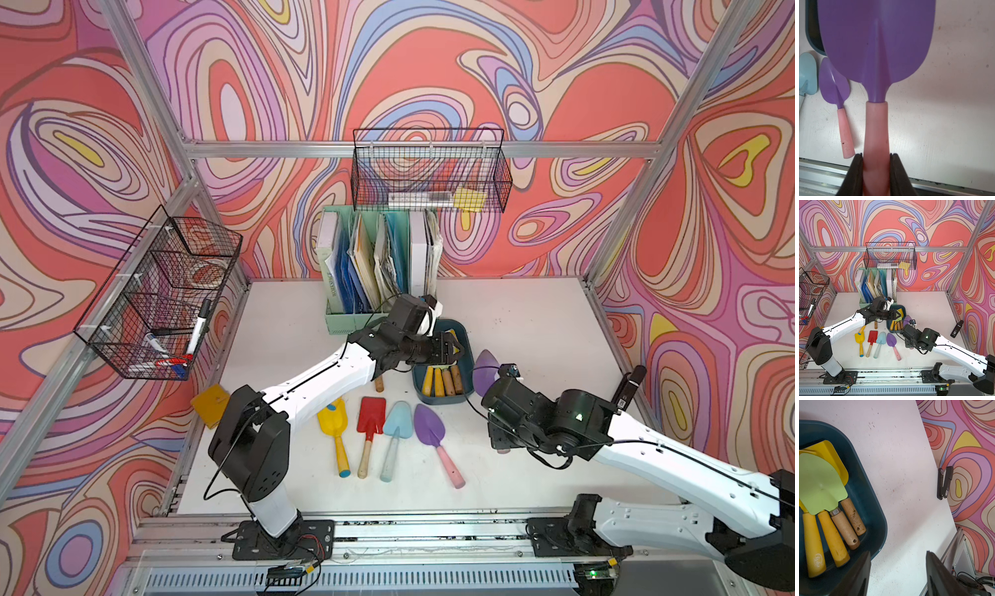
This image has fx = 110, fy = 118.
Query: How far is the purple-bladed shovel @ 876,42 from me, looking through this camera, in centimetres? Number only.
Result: 8.0
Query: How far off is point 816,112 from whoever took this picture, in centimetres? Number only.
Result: 24.5
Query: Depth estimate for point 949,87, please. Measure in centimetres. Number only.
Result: 27.0
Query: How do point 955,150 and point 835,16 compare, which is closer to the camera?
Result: point 835,16
